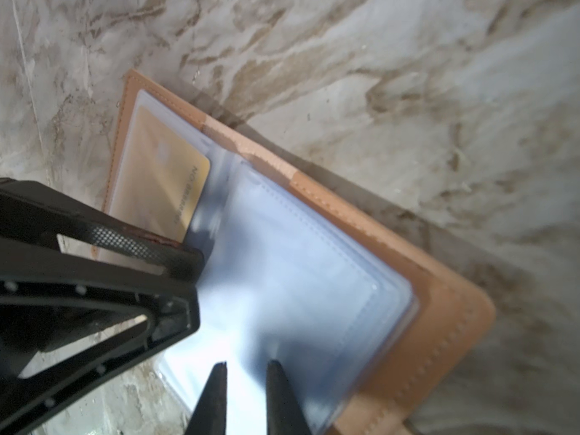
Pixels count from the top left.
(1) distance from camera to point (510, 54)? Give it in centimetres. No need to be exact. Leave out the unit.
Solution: 7
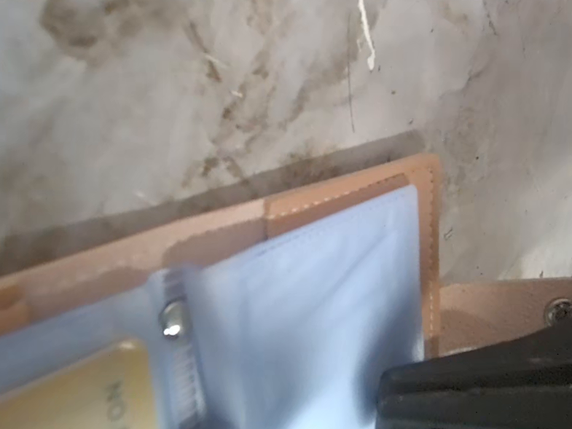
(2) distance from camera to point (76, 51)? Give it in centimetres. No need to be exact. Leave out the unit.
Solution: 7
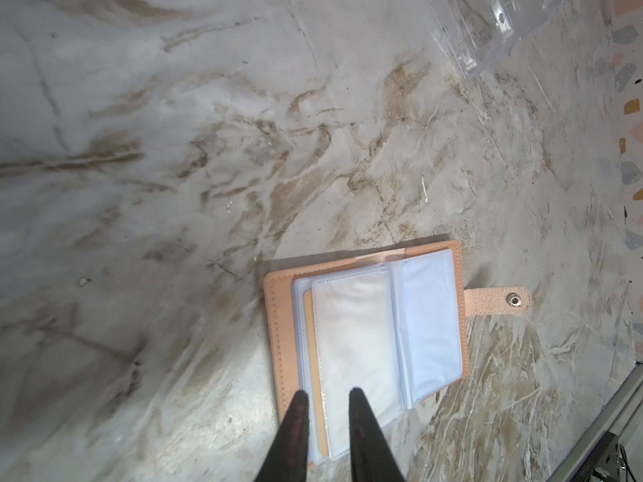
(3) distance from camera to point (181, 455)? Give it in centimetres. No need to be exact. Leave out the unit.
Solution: 12
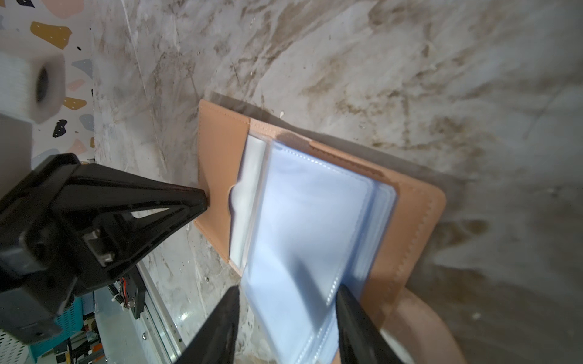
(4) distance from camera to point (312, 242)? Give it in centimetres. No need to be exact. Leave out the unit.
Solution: 10
